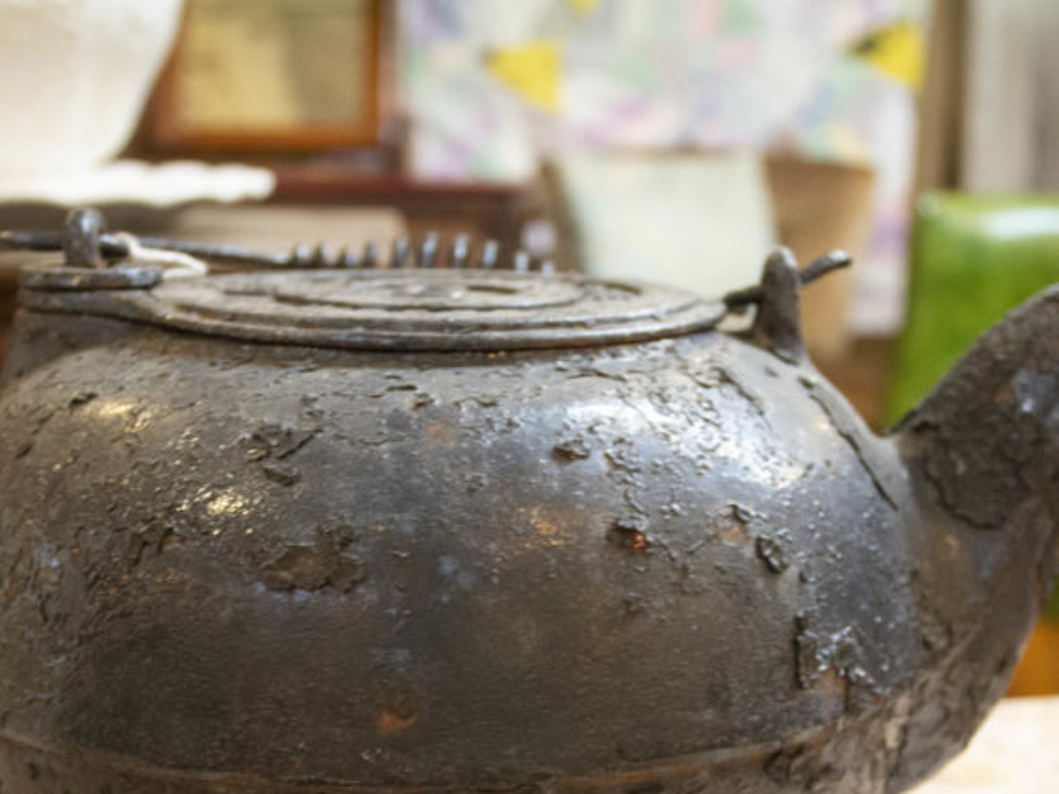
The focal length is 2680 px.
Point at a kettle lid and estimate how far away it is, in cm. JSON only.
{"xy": [405, 308], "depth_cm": 57.9}
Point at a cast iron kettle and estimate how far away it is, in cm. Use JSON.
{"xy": [486, 652], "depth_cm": 53.6}
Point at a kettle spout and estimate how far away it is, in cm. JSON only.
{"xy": [1043, 457], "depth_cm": 61.9}
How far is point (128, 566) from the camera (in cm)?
54.9
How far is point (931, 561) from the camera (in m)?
0.608
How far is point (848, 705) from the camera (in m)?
0.572
